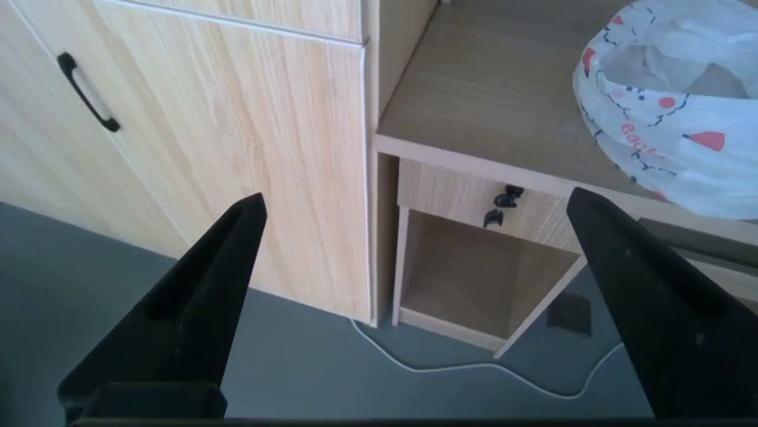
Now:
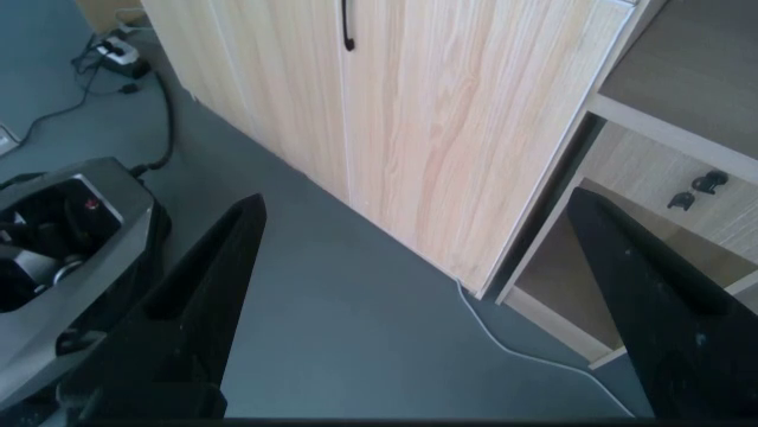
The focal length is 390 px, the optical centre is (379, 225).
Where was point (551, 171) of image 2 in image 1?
[373, 210]
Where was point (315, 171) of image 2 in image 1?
[159, 248]
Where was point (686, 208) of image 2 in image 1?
[500, 222]
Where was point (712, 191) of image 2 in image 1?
[513, 204]
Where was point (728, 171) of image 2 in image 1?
[517, 184]
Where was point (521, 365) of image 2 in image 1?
[431, 381]
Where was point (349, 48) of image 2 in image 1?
[113, 128]
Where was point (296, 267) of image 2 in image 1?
hidden
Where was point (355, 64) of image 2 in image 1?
[130, 142]
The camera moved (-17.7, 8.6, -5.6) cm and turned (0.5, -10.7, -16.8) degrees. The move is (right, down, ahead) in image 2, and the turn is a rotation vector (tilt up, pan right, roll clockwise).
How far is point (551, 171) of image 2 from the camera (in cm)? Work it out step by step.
In image 1: (373, 210)
Lens distortion: small
Corrected for the turn = (373, 210) rotated by (-0.5, 10.7, 16.8) degrees = (450, 223)
Disparity in x = 450 - 551 = -101 px
Pixels from centre = 450 - 379 = 71 px
Depth = (focal length * move right - pixels from centre * move ahead) / disparity = (390 * (-17.7) - 71 * (-5.6)) / (-101) = (-6903 - (-397.6)) / (-101) = -6505.4 / (-101) = 64.4 cm
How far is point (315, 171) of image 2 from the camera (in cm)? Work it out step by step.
In image 1: (159, 248)
Lens distortion: small
Corrected for the turn = (159, 248) rotated by (-0.5, 10.7, 16.8) degrees = (248, 200)
Disparity in x = 248 - 315 = -67 px
Pixels from centre = 248 - 379 = -131 px
Depth = (focal length * move right - pixels from centre * move ahead) / disparity = (390 * (-17.7) - (-131) * (-5.6)) / (-67) = (-6903 - 733.6) / (-67) = -7636.6 / (-67) = 114.0 cm
